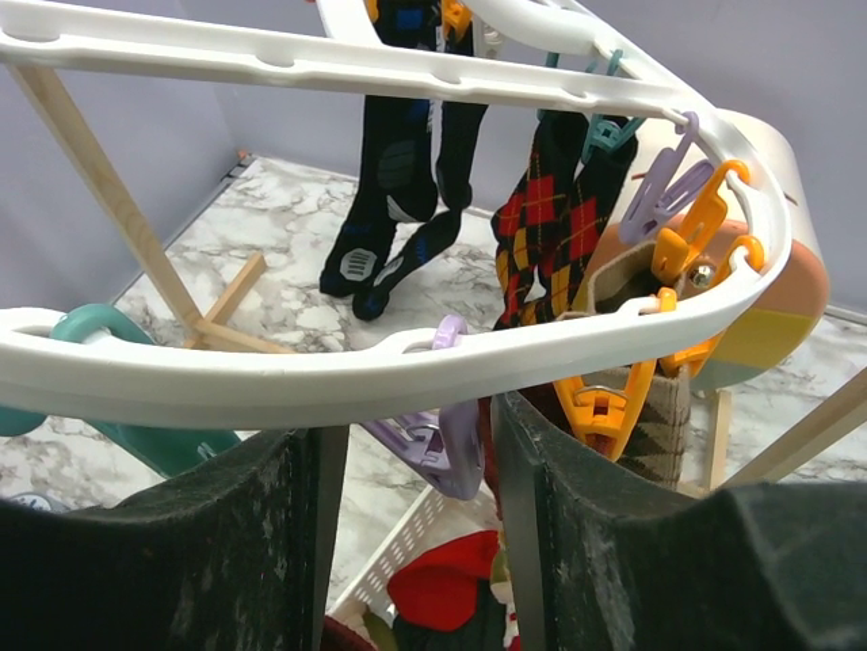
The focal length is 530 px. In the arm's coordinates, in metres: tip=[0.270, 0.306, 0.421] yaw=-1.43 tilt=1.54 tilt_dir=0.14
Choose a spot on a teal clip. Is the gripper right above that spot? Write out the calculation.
Teal clip: at (170, 453)
Going straight down, the gripper lands at: (445, 632)
Error right in the picture ≈ -0.050 m
Error up in the picture ≈ -0.029 m (measured in the arm's xy plane; from this camera angle, the point appears above the landing spot)
Picture right, in the arm's axes = (cos(yaw), sin(yaw)) = (cos(-1.43), sin(-1.43)) = (0.140, -0.990)
Picture up, in the arm's axes = (-sin(yaw), cos(yaw)) = (0.990, 0.140)
Move = error right × picture right + error up × picture up = -0.050 × (0.140, -0.990) + (-0.029) × (0.990, 0.140) = (-0.036, 0.045) m
New position = tip + move = (0.270, 0.306) + (-0.036, 0.045) = (0.234, 0.351) m
Length of the move = √((-0.036)² + 0.045²) = 0.058 m
Lined up (within 0.02 m)? 0.058 ≥ 0.02, so no
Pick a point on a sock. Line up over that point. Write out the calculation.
Sock: at (396, 193)
Going straight down, the gripper lands at: (445, 632)
Error right in the picture ≈ -0.044 m
Error up in the picture ≈ 0.387 m
Picture right, in the arm's axes = (cos(yaw), sin(yaw)) = (cos(-1.43), sin(-1.43)) = (0.140, -0.990)
Picture up, in the arm's axes = (-sin(yaw), cos(yaw)) = (0.990, 0.140)
Move = error right × picture right + error up × picture up = -0.044 × (0.140, -0.990) + 0.387 × (0.990, 0.140) = (0.377, 0.098) m
New position = tip + move = (0.270, 0.306) + (0.377, 0.098) = (0.647, 0.404) m
Length of the move = √(0.377² + 0.098²) = 0.390 m
Lined up to begin with (within 0.02 m)? 0.390 ≥ 0.02, so no
